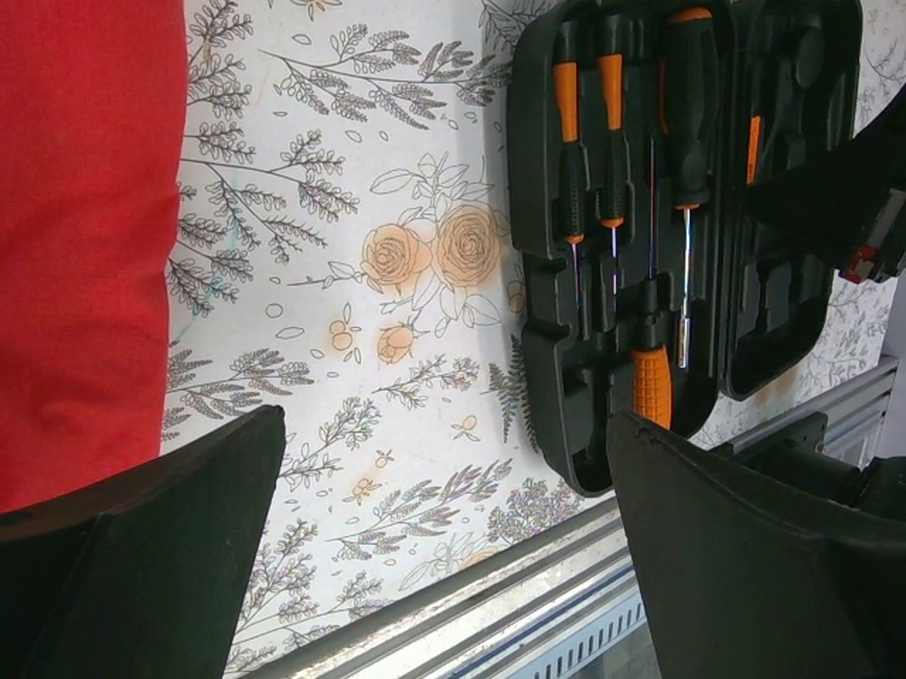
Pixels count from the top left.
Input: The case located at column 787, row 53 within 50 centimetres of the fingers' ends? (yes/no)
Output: Yes.
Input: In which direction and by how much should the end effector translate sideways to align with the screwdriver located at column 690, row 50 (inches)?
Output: About 4.7 inches right.
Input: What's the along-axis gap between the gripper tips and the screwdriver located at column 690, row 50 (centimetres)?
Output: Roughly 20.3 centimetres ahead of the tips.
